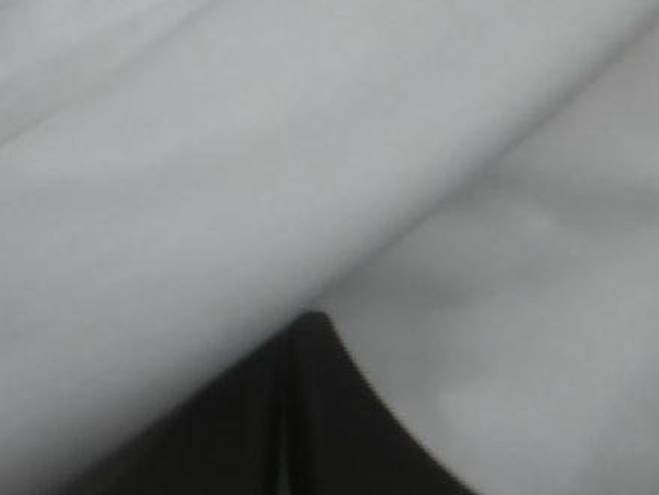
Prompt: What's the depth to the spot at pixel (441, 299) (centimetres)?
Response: 14.2 centimeters.

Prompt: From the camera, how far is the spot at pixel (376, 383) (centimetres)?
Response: 13.6 centimeters.

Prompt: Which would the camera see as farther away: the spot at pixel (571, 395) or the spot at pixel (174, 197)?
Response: The spot at pixel (571, 395).

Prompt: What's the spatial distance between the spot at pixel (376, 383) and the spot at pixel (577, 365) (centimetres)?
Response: 4.0 centimeters.

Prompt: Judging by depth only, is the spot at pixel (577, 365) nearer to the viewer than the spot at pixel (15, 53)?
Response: No.

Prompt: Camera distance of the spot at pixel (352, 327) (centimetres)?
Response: 13.5 centimeters.

